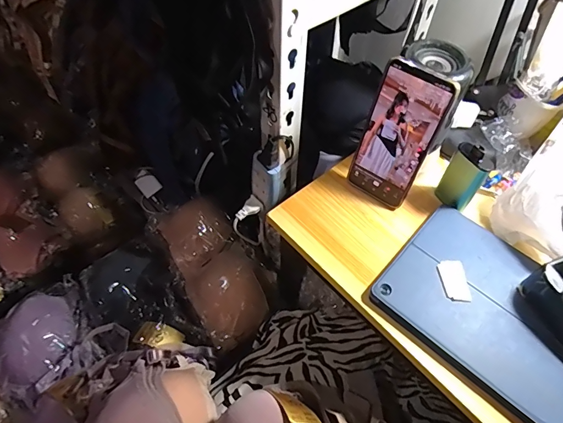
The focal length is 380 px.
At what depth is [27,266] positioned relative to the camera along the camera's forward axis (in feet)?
2.551

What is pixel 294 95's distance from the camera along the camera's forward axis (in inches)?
16.26

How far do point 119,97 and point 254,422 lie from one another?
24.33 inches

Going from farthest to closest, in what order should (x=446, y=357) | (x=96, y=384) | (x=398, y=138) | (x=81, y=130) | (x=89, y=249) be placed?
(x=81, y=130)
(x=89, y=249)
(x=96, y=384)
(x=398, y=138)
(x=446, y=357)

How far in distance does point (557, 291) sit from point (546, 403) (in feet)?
0.336

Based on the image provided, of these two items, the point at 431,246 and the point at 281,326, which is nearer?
the point at 431,246

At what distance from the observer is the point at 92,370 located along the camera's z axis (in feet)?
1.797

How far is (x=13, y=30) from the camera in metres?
1.093

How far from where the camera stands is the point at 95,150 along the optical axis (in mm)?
924

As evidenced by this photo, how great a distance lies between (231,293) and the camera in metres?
0.569

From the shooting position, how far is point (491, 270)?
40.2cm

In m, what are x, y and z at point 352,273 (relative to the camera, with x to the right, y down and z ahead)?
(0.081, 0.070, 0.424)

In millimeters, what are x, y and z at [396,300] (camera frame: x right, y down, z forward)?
(120, 93, 389)

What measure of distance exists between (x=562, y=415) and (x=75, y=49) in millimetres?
954

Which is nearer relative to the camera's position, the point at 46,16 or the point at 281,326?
the point at 281,326

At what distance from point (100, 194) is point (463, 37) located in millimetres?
780

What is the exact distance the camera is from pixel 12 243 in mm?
780

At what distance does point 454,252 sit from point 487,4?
1.162 feet

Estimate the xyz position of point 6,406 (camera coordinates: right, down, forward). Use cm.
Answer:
(-39.3, 28.0, 58.0)

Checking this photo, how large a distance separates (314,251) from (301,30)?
9.10 inches

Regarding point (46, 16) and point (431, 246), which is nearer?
point (431, 246)

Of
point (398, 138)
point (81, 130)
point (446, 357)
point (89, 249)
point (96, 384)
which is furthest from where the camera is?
point (81, 130)

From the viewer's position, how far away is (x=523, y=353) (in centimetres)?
35.4
